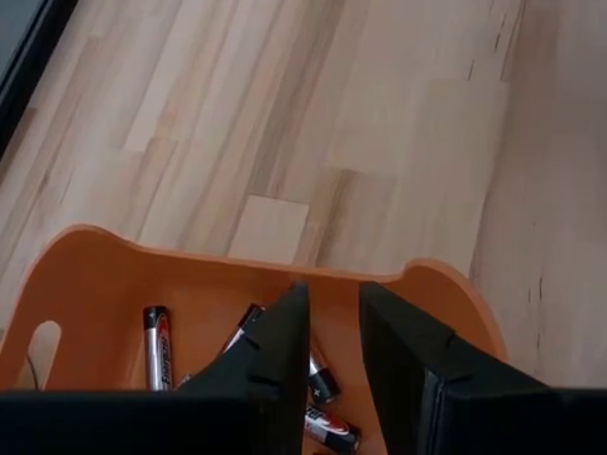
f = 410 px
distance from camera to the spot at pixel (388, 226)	22.4 centimeters
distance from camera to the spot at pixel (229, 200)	26.2 centimeters
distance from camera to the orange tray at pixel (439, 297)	14.3 centimeters
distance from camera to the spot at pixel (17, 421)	3.4 centimeters
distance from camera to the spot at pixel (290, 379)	6.4 centimeters
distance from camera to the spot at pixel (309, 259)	23.3 centimeters
